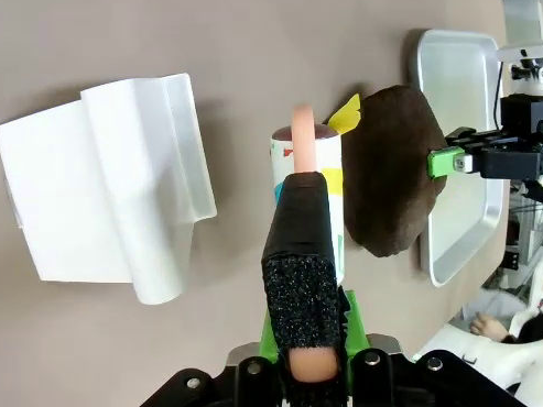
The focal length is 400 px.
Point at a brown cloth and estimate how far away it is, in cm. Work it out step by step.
Pixel: (391, 194)
Edges: (394, 86), (394, 254)
Size in the image = 254 − 86 = 168 px
Physical size ≈ 16.0 cm
Distance from the camera = focal length × physical size / size in the image = 400 × 16.0 / 168 = 38.1 cm
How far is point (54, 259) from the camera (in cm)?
21.1
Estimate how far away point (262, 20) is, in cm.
30.5
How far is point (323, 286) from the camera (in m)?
0.102
